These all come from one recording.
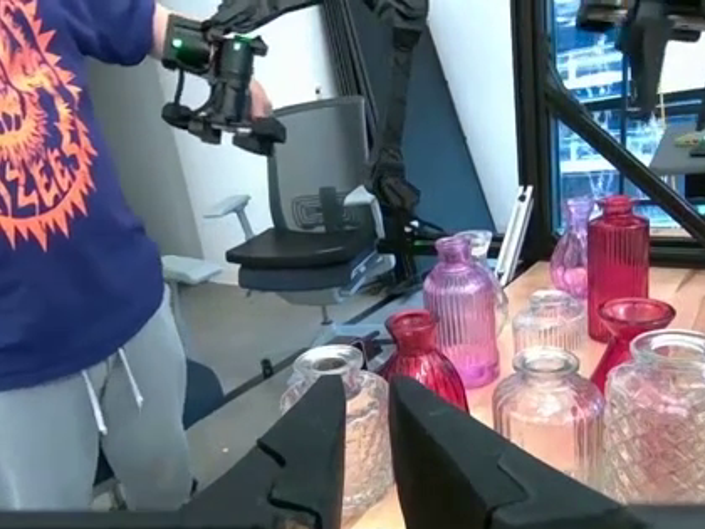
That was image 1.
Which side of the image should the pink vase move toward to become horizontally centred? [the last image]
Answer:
left
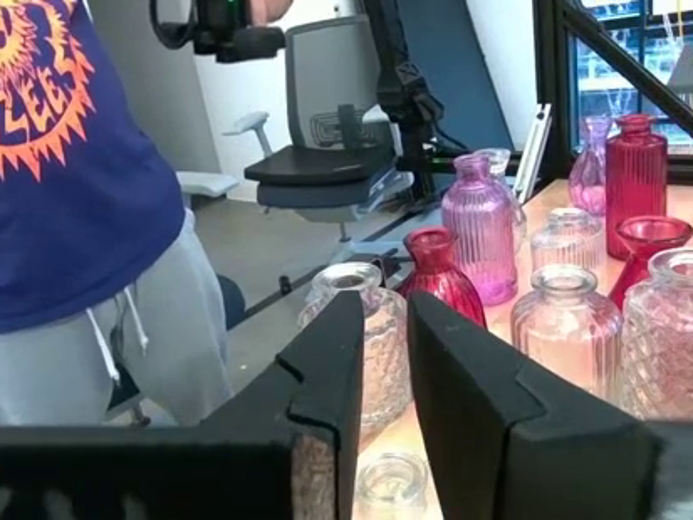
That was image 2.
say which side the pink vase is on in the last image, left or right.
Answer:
right
